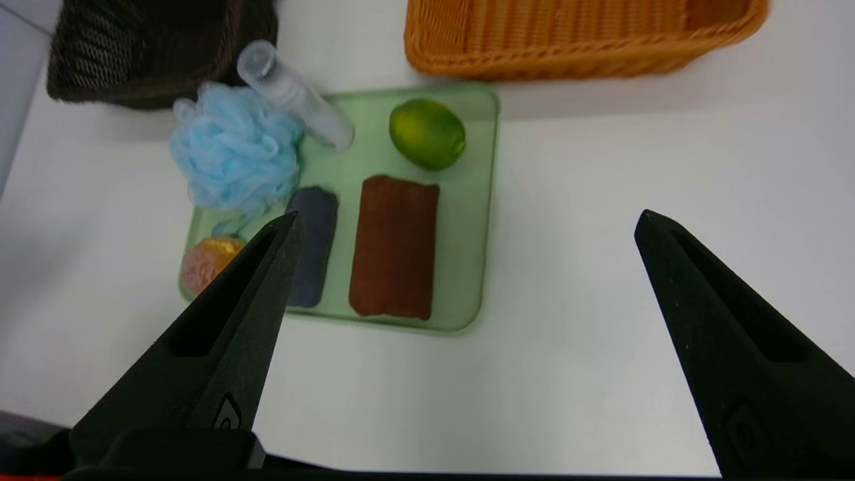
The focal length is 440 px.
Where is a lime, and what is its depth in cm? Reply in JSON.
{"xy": [427, 133], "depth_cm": 40.7}
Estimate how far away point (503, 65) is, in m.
0.396
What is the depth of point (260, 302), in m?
0.095
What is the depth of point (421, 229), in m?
0.420
